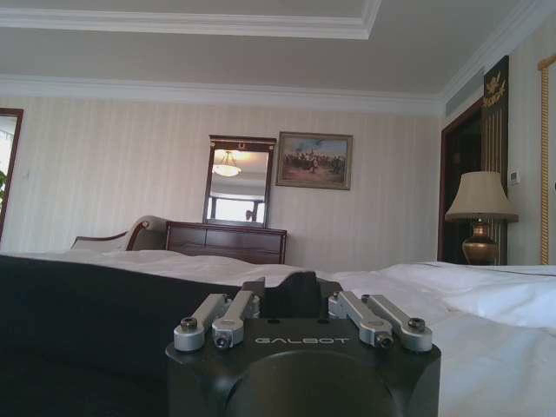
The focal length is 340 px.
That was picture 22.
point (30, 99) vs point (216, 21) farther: point (30, 99)
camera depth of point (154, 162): 3.85 m
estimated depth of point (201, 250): 3.21 m
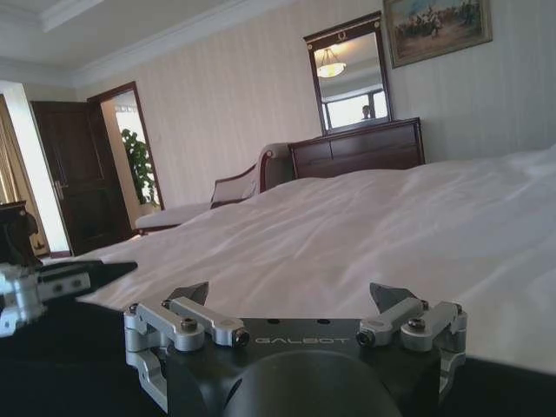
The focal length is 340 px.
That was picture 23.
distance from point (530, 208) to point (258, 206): 0.71 m
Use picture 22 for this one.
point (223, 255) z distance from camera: 3.17 m
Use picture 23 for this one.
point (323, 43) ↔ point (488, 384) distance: 3.57 m
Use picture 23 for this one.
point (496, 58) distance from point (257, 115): 2.27 m
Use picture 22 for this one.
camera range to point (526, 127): 2.24 m
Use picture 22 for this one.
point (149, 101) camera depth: 3.94 m
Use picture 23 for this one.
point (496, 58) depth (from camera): 2.83 m
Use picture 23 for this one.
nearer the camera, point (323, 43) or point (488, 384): point (488, 384)
